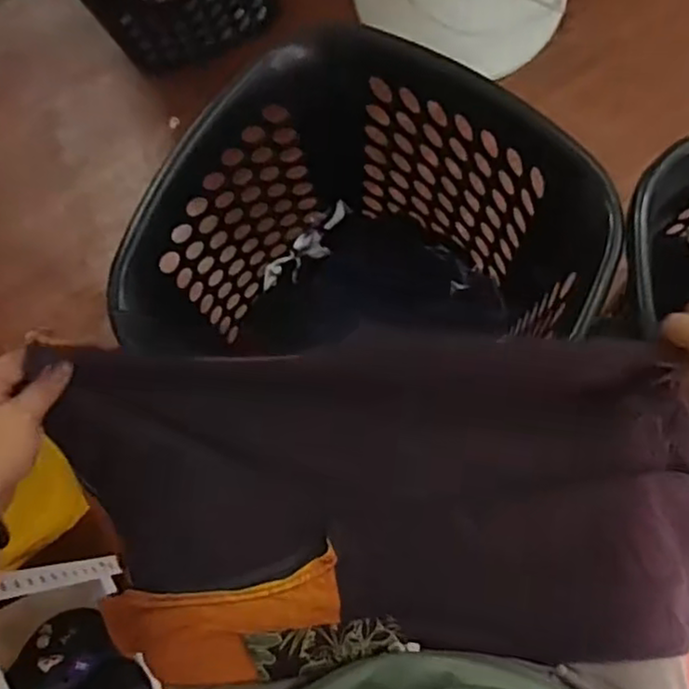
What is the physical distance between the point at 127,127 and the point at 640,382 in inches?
35.15

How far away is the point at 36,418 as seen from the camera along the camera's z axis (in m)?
0.484

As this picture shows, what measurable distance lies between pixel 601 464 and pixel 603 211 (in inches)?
9.69

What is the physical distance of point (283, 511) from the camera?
50.4cm

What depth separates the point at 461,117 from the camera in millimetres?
687

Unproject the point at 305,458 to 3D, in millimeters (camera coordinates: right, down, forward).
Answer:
(-28, 89, 483)

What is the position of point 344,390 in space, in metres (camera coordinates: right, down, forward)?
(0.002, 0.037, 0.471)

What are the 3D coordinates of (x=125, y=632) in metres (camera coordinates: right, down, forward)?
(-0.185, 0.248, 0.533)

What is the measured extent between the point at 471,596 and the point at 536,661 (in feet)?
0.226

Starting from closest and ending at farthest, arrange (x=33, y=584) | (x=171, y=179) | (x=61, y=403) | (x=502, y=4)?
(x=61, y=403)
(x=171, y=179)
(x=33, y=584)
(x=502, y=4)

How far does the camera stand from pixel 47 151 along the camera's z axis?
1141 millimetres

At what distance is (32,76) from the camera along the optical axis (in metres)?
1.216

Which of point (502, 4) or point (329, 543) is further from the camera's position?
point (502, 4)

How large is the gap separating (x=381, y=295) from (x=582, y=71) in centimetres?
59.0

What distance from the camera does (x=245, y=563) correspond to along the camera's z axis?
52.9cm

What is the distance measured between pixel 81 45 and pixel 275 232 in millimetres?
612

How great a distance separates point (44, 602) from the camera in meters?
0.973

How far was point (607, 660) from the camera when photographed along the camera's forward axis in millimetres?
444

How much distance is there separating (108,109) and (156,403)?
0.770 m

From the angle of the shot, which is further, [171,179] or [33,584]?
[33,584]

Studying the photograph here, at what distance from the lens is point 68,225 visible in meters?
1.101

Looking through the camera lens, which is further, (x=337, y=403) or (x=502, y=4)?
(x=502, y=4)

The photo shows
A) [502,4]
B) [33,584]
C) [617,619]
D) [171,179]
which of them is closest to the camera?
[617,619]
